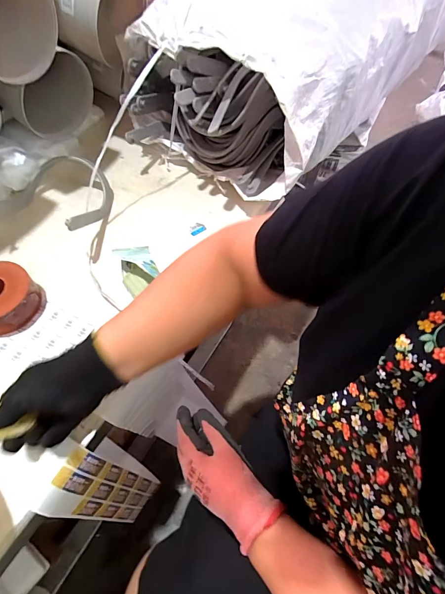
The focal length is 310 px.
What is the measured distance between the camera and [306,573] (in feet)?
0.955

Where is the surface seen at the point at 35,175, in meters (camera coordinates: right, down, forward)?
(-0.358, -0.232, 0.593)

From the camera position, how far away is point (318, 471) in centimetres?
26.9

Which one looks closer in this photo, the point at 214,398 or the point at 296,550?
the point at 296,550

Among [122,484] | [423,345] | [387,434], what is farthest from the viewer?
[122,484]

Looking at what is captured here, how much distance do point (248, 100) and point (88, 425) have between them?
0.535m

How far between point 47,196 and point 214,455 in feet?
1.831

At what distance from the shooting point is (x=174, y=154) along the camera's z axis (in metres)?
0.668

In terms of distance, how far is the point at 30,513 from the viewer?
1.122ft

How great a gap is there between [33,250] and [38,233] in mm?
40

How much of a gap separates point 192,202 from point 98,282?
251 mm

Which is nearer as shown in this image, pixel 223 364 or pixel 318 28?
pixel 318 28

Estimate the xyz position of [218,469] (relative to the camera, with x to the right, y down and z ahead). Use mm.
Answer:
(-5, 197, 360)

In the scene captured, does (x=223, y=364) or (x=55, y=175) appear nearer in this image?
(x=55, y=175)

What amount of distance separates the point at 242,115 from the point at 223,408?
26.88 inches

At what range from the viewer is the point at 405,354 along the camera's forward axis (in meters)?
0.195

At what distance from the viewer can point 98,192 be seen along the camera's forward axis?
623 millimetres

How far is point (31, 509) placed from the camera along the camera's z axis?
1.127ft

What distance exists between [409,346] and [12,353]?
47.3cm

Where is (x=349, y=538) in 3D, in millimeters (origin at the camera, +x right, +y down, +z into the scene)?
(97, 186, 245)

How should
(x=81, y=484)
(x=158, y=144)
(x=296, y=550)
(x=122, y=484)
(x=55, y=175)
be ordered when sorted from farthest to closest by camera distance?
(x=158, y=144)
(x=55, y=175)
(x=122, y=484)
(x=81, y=484)
(x=296, y=550)

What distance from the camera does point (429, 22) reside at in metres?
0.679

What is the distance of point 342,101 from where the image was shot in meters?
0.541
